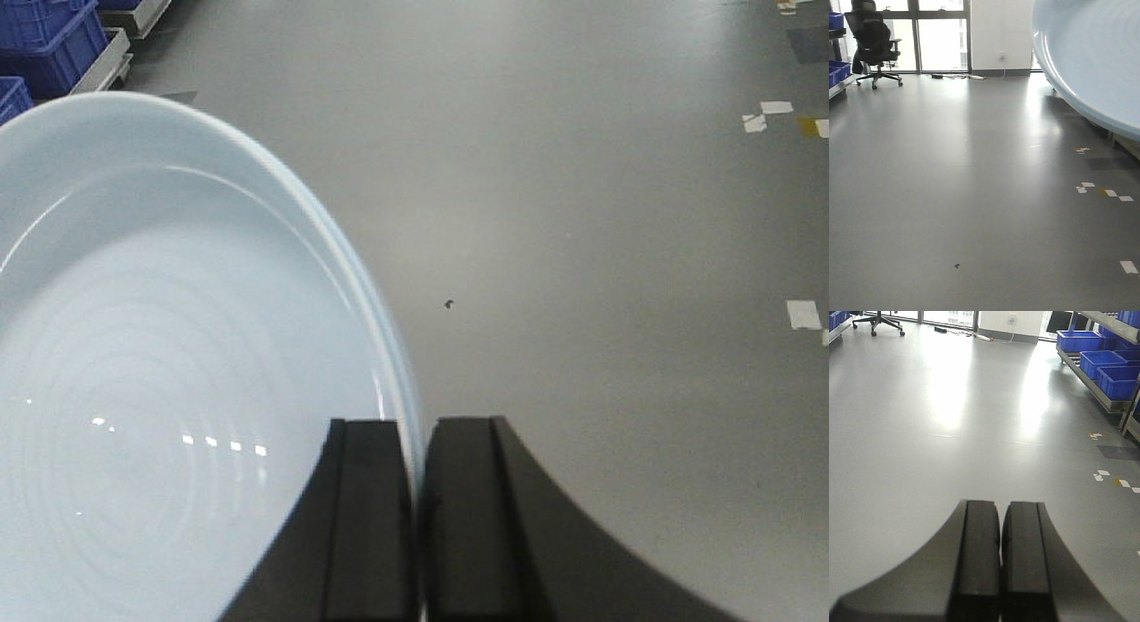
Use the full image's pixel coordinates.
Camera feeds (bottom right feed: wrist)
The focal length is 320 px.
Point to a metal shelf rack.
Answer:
(1116,328)

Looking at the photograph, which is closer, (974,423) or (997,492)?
(997,492)

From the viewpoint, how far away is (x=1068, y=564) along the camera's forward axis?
8.4cm

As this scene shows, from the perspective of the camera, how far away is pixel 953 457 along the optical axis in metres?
1.896

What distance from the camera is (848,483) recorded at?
1.604 metres

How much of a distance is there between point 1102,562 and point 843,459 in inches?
54.30

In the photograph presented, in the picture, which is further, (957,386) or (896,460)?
(957,386)

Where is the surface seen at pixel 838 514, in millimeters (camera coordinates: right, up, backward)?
(-627, -207, -1433)

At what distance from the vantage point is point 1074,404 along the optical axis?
2.781 m

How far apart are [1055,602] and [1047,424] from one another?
7.870 feet

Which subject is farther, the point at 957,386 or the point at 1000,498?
the point at 957,386

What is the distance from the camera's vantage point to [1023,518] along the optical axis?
0.336 feet

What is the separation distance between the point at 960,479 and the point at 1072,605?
1.668m

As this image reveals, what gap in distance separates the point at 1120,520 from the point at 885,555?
1101 mm

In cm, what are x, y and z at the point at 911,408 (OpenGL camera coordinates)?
(-54.0, 43.3, -237.0)

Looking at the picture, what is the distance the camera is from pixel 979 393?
275.2 cm

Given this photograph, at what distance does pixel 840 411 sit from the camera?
7.212 feet

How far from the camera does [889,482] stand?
1648 mm
